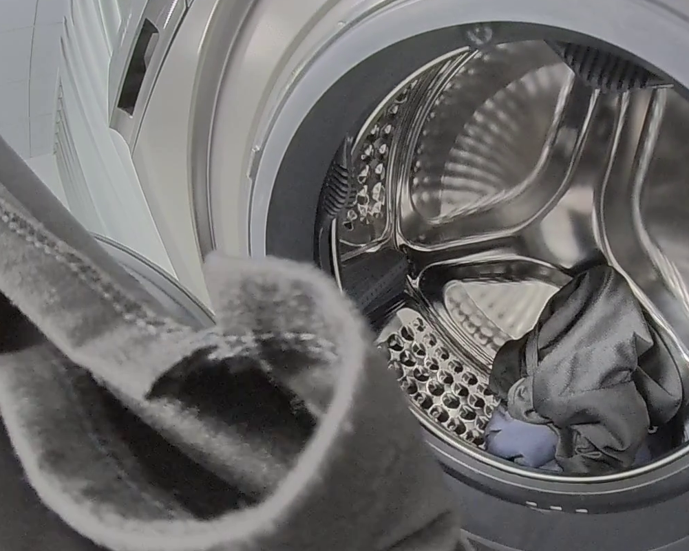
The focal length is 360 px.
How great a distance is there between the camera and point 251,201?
223 millimetres

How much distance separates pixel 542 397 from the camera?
24.6 cm

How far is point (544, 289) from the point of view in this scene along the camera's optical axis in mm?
384

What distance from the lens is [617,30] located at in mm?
72

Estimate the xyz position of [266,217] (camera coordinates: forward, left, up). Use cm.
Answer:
(21.8, 4.8, 3.5)

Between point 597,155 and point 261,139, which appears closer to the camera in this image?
point 261,139

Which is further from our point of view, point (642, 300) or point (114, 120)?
point (114, 120)

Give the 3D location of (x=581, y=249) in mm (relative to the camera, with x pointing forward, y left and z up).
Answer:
(329, -248, 34)

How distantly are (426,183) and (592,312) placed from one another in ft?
0.934

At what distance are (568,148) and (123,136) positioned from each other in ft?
1.536

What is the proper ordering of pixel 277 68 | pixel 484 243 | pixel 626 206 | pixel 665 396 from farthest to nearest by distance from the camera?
pixel 484 243 > pixel 626 206 > pixel 665 396 > pixel 277 68

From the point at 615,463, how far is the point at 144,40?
49.9cm

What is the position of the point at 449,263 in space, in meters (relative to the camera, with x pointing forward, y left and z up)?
(0.490, -0.146, 0.019)

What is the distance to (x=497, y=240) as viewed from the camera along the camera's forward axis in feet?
1.365

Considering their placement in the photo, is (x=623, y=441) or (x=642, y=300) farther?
(x=642, y=300)

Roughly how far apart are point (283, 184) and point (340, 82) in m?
0.073

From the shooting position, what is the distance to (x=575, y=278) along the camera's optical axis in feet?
1.025

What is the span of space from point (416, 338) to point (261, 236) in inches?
12.92

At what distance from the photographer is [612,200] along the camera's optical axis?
0.964 ft

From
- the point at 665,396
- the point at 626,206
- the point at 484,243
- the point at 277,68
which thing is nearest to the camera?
the point at 277,68

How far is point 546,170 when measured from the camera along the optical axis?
1.125 feet

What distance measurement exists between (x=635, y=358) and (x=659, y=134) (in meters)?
0.233

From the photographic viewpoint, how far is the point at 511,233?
1.302 feet
